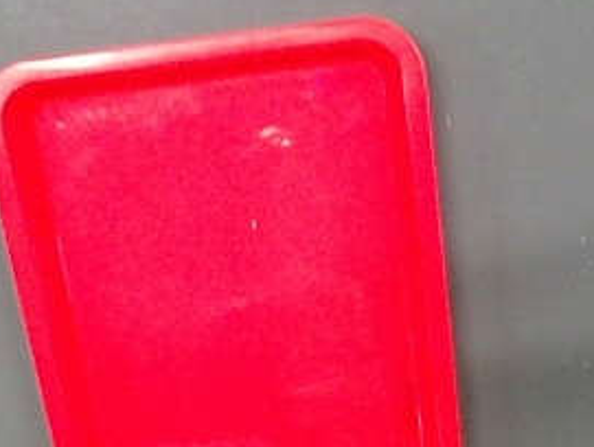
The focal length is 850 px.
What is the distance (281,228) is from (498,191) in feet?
0.461

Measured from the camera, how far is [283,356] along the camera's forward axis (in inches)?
22.21

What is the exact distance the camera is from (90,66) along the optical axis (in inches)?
20.52

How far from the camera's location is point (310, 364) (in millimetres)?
564

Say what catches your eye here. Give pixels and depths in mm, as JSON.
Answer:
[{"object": "red tray", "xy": [226, 290], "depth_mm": 558}]

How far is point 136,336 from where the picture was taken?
22.26 inches

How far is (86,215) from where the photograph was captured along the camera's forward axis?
552mm

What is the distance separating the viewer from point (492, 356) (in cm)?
56.0

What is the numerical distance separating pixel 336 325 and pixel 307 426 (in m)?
0.075

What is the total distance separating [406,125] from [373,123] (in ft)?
0.096

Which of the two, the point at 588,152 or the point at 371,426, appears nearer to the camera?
the point at 588,152

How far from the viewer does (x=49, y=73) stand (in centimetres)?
52.1

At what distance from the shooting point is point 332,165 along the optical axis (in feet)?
1.771

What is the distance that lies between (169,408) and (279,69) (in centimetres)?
23.7

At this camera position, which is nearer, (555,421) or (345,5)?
(345,5)

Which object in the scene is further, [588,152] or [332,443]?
[332,443]

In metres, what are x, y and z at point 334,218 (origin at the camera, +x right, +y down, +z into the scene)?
(0.024, -0.003, 0.546)

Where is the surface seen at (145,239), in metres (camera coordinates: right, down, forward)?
(-0.097, 0.011, 0.553)
